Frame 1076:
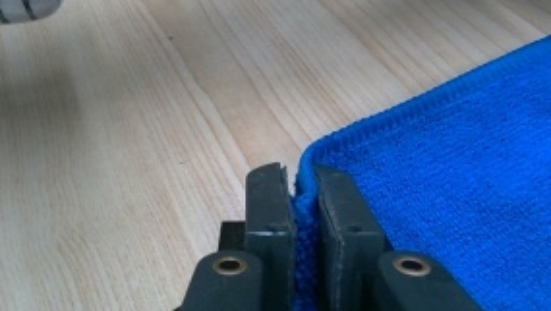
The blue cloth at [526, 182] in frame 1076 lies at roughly 12.2 cm from the camera.
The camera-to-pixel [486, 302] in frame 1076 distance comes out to 9.7 cm.
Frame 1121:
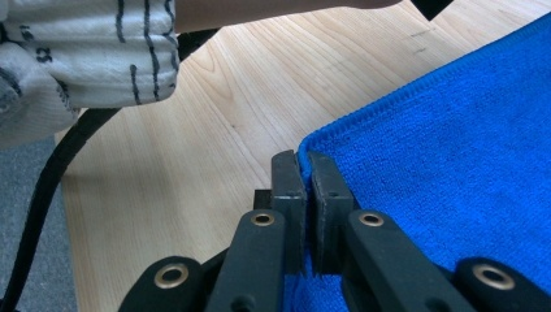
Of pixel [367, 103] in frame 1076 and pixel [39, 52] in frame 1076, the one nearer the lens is pixel [367, 103] in frame 1076.
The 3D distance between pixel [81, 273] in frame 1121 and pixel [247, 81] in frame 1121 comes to 17.1 cm.
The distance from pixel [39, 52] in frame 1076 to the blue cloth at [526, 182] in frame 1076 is 19.3 cm.
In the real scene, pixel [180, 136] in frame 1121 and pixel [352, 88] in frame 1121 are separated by 13.9 cm, point to point.
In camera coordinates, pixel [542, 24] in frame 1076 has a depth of 17.7 cm.
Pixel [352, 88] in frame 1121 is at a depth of 22.6 cm.
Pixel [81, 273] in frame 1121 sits 14.9 cm from the camera.
